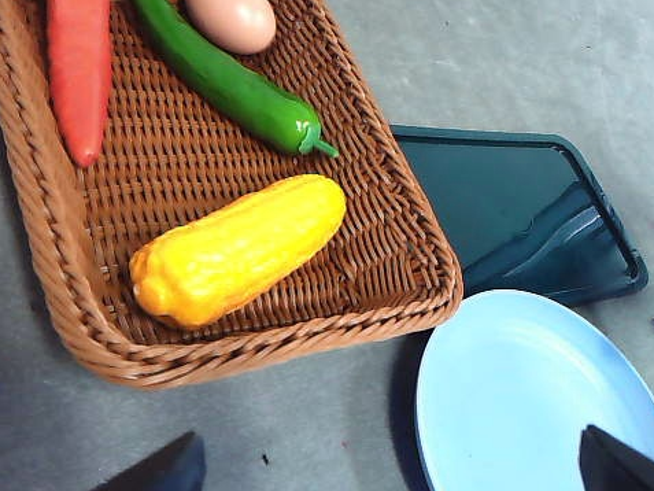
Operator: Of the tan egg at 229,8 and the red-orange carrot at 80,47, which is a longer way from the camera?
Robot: The tan egg.
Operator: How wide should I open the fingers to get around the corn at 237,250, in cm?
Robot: ~4.3 cm.
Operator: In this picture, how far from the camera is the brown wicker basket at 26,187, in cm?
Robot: ~23.9 cm.
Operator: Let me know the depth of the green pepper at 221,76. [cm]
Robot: ~36.1 cm.
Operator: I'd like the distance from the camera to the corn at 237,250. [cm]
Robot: ~27.7 cm.
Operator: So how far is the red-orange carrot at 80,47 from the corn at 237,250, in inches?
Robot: ~5.4 in.
